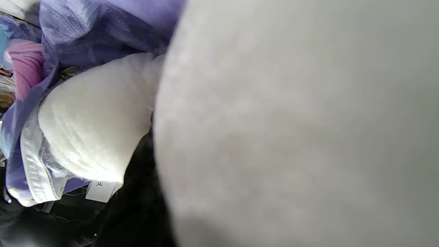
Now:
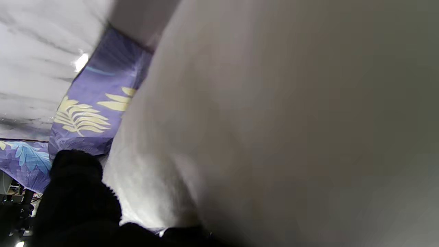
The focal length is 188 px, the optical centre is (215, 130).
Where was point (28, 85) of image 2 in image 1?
out of view
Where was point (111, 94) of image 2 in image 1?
out of view
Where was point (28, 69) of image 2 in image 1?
out of view
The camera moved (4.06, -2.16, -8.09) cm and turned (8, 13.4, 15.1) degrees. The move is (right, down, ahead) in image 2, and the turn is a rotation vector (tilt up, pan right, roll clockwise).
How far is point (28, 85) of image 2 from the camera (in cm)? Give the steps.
In image 1: out of view, so can't triangulate
Estimated depth ≈ 13.7 cm
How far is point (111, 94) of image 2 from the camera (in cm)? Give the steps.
In image 1: out of view, so can't triangulate
Estimated depth ≈ 10.9 cm
